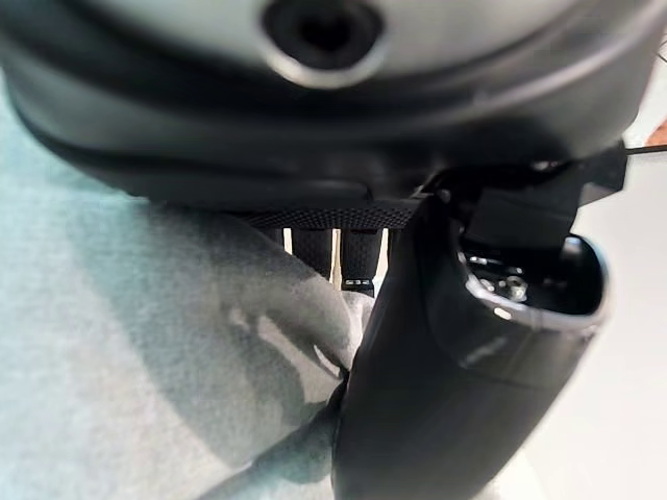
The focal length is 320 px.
Prompt: Find the real distance, not the image one, between the spot at <8, 323> and the spot at <427, 299>. Tell me briefly.
Response: Approximately 75 mm.

Prompt: Find the real distance, not the image one, between the spot at <430, 308> and the spot at <470, 468>. Tell me briefly.
Response: Approximately 44 mm.

Prompt: Find the real distance, not the image one, between the spot at <516, 228> and the spot at <198, 482>. Tell me briefly.
Response: Approximately 86 mm.

Prompt: What's the z-distance of the spot at <427, 299> from the camera? Answer in a sentence.
Response: It's 63 mm away.

Prompt: what is distance of the spot at <164, 293> to the camera
Tell me briefly.
Response: Looks like 71 mm.

Prompt: Estimate the camera's range to the spot at <8, 323>. Tell me briefly.
Response: Looks like 53 mm.

